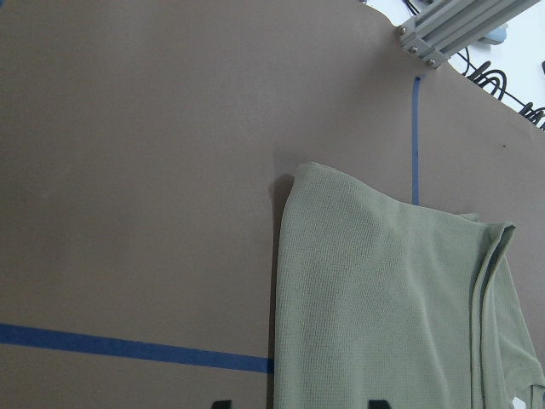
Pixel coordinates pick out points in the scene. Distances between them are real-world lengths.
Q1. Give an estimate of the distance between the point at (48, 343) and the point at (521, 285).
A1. The segment joining the point at (48, 343) and the point at (521, 285) has a length of 511 mm.

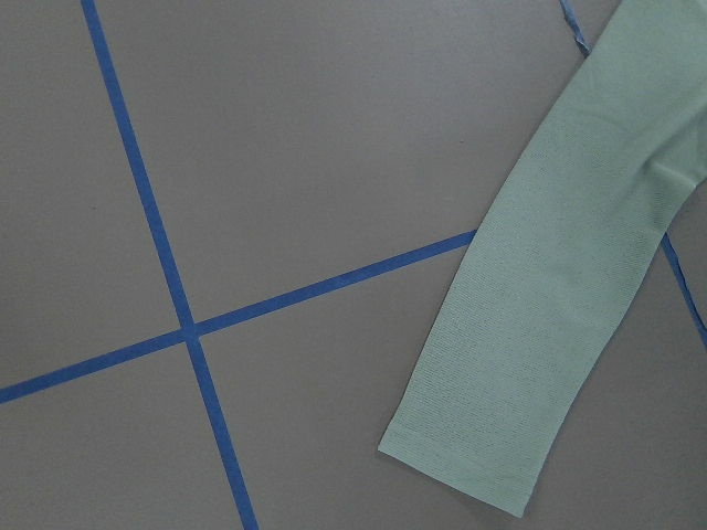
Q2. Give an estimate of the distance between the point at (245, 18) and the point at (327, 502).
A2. The segment joining the point at (245, 18) and the point at (327, 502) has a length of 392 mm.

